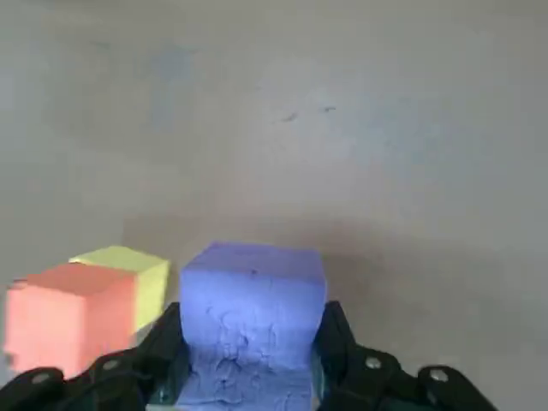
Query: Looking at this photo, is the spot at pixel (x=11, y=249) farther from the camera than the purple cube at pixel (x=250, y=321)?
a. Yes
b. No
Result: a.
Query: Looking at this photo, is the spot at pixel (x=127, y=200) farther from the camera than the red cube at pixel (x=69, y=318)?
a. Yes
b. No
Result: a.
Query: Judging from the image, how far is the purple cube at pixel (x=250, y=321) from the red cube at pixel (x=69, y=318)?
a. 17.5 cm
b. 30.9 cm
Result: a.
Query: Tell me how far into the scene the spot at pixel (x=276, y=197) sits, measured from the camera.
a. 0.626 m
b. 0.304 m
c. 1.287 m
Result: b.
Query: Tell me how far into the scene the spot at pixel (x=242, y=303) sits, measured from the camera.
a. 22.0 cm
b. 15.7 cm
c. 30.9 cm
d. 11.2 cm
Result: d.
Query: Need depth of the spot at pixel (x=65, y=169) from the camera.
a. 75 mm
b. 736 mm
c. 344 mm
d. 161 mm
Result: c.
